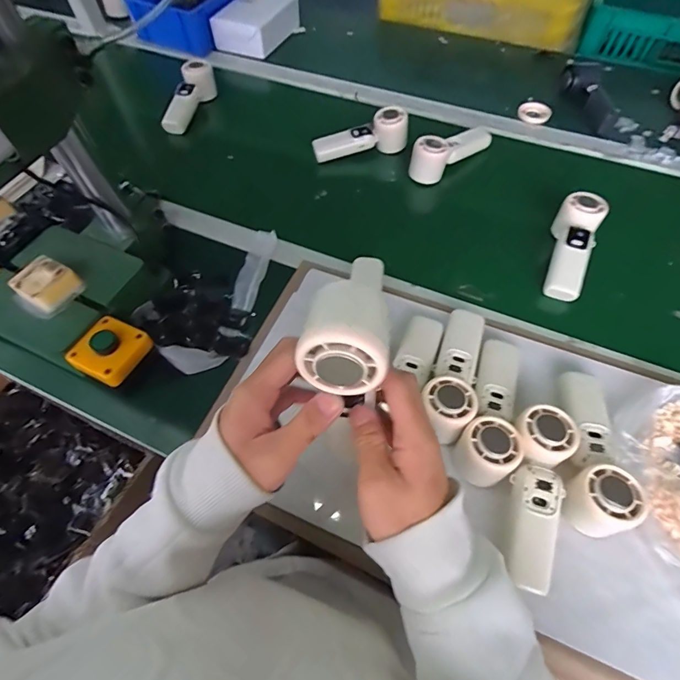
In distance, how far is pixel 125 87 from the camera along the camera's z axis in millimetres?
1037

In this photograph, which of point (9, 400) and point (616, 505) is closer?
point (616, 505)

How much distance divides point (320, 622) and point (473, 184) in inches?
26.18

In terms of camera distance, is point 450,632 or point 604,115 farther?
point 604,115

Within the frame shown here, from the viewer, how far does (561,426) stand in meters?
0.400

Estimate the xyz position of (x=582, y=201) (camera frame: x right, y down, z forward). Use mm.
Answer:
(341, -194, 575)

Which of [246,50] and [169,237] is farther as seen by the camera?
[246,50]

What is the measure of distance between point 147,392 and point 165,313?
4.09 inches

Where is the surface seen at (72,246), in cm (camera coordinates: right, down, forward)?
(-36.0, -12.6, 55.0)

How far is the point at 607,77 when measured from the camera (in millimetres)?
820

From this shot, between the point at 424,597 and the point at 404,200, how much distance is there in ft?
2.013

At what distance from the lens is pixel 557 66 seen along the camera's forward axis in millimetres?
860

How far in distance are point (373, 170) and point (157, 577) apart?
0.660 meters

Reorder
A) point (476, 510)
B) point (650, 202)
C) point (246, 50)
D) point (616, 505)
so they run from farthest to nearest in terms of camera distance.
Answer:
1. point (246, 50)
2. point (650, 202)
3. point (476, 510)
4. point (616, 505)

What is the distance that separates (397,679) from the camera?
30.3 cm

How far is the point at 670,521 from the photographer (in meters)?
0.393

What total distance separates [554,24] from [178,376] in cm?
109.0

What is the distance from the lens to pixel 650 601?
37.3cm

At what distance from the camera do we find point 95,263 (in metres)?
0.528

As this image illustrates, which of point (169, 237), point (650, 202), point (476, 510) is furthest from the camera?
point (650, 202)

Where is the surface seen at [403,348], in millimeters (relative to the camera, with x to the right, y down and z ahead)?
(74, 10, 477)

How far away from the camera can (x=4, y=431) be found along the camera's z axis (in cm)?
73.3

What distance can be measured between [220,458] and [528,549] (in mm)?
288
